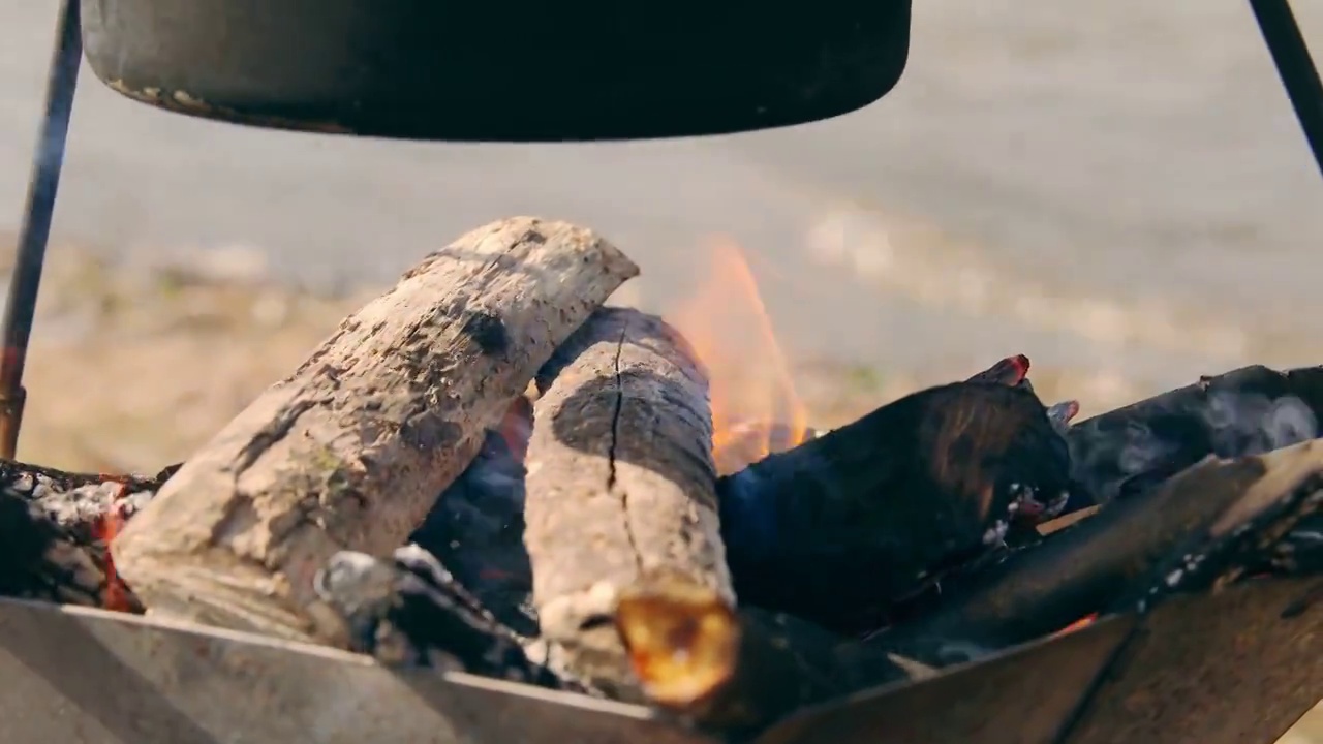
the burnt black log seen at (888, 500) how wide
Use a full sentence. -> The width across the burnt black log seen at (888, 500) works out to 6.1 cm.
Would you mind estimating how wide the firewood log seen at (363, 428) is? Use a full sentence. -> The estimated width of the firewood log seen at (363, 428) is 6.7 cm.
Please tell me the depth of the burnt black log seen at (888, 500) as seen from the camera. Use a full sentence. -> The z-distance from the camera to the burnt black log seen at (888, 500) is 77.3 cm.
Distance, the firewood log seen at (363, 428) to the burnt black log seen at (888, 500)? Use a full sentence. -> The straight-line distance between the firewood log seen at (363, 428) and the burnt black log seen at (888, 500) is 18.6 cm.
